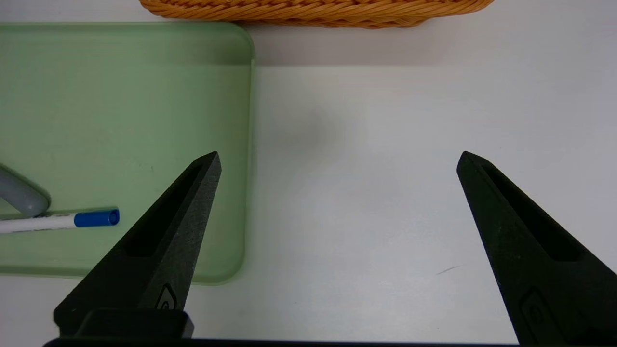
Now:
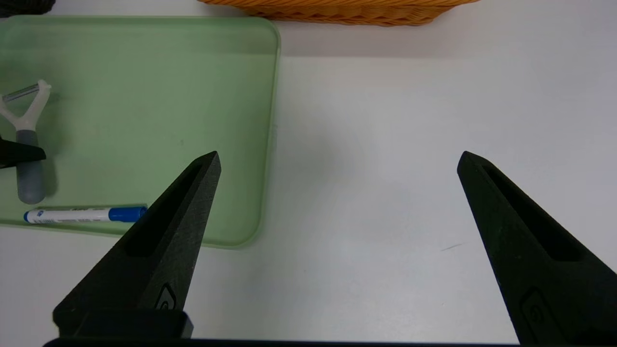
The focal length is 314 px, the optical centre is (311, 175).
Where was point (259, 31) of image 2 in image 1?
[229, 37]
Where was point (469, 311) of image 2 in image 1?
[467, 334]
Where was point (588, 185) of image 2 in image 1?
[585, 198]
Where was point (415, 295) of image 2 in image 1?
[412, 321]
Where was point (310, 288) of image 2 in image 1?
[303, 321]
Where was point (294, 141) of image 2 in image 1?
[276, 164]
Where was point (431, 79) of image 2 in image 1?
[422, 89]
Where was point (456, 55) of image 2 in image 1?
[449, 60]
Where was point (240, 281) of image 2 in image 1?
[228, 317]
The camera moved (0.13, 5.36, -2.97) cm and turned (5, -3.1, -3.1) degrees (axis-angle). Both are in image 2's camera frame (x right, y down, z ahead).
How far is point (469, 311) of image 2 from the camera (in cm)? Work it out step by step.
In image 1: (467, 334)
Lens distortion: small
Corrected for the turn = (467, 334) rotated by (-5, 3.1, 3.1) degrees = (487, 385)
Parallax in y = 385 − 311 = 74 px
Pixels from centre = 385 − 175 = 210 px
Depth = (focal length × move down − pixels from centre × move ahead) ÷ parallax = (314 × 5.36 − 210 × (-2.97)) ÷ 74 = (1683.04 − (-623.7)) ÷ 74 = 2306.74 ÷ 74 = 31.2 cm
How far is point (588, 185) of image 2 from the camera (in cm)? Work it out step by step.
In image 1: (585, 198)
Lens distortion: small
Corrected for the turn = (585, 198) rotated by (-5, 3.1, 3.1) degrees = (618, 244)
Parallax in y = 244 − 185 = 59 px
Pixels from centre = 244 − 175 = 69 px
Depth = (focal length × move down − pixels from centre × move ahead) ÷ parallax = (314 × 5.36 − 69 × (-2.97)) ÷ 59 = (1683.04 − (-204.93)) ÷ 59 = 1887.97 ÷ 59 = 32.0 cm
